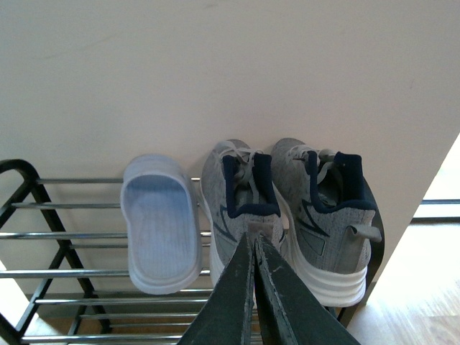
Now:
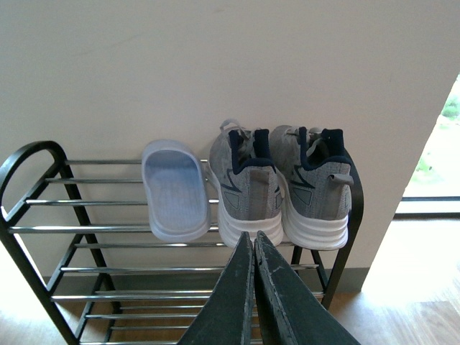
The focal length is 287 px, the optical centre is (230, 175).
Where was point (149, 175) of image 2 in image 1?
[131, 201]
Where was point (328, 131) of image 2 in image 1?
[342, 156]
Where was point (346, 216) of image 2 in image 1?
[365, 267]
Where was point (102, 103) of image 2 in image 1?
[76, 116]
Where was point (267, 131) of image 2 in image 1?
[269, 157]
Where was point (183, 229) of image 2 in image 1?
[168, 277]
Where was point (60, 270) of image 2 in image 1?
[35, 303]
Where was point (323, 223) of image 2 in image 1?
[339, 277]
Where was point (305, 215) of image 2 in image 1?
[316, 266]
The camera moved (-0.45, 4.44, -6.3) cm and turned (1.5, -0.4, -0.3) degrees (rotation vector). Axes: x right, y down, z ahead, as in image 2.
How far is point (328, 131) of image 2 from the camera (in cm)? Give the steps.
Match in image 1: (342, 156)
Lens distortion: small
Without the rotation = (342, 156) rotated by (-1.5, 0.4, 0.3) degrees = (344, 164)
Shift in y = 164 - 131 = 33 px
Pixels from centre = 164 - 175 = -11 px
Depth = (focal length * move down - pixels from centre * move ahead) / shift = (287 * 4.44 - (-11) * (-6.3)) / 33 = (1274.28 - 69.3) / 33 = 1204.98 / 33 = 36.5 cm
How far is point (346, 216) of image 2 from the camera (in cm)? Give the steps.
Match in image 1: (365, 267)
Lens distortion: small
Without the rotation = (365, 267) rotated by (-1.5, 0.4, 0.3) degrees = (368, 276)
Shift in y = 276 - 216 = 60 px
Pixels from centre = 276 - 175 = 101 px
Depth = (focal length * move down - pixels from centre * move ahead) / shift = (287 * 4.44 - 101 * (-6.3)) / 60 = (1274.28 - (-636.3)) / 60 = 1910.58 / 60 = 31.8 cm
